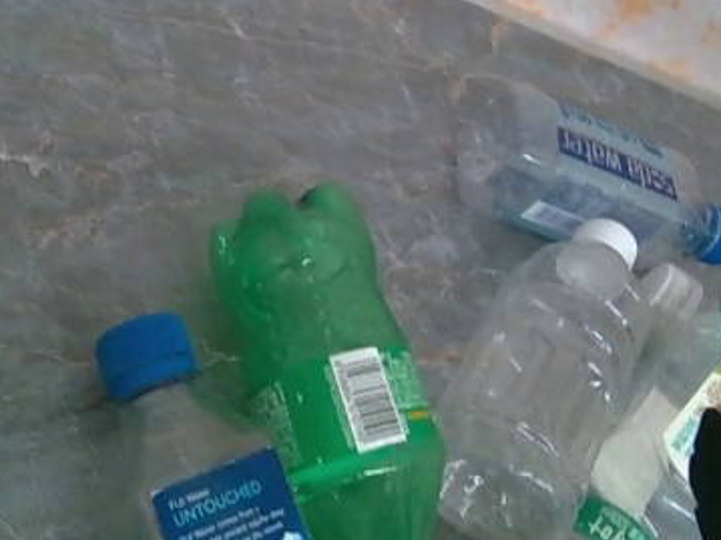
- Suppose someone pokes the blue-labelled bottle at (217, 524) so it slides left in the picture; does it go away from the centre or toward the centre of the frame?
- Away from the centre.
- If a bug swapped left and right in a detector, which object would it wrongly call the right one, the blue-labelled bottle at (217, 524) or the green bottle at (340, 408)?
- The blue-labelled bottle.
